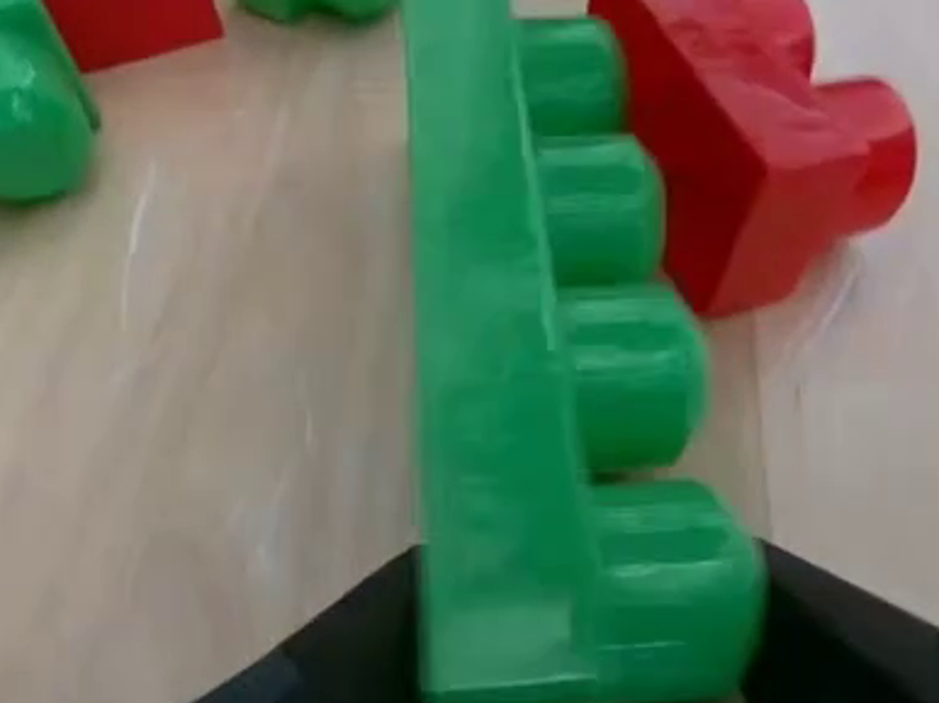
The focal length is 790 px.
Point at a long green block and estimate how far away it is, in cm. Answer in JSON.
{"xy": [592, 580], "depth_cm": 8.4}
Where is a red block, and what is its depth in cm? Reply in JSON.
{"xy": [782, 149], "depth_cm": 11.6}
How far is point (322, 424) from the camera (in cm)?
13.3
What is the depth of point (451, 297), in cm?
10.0
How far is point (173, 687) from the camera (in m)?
0.111
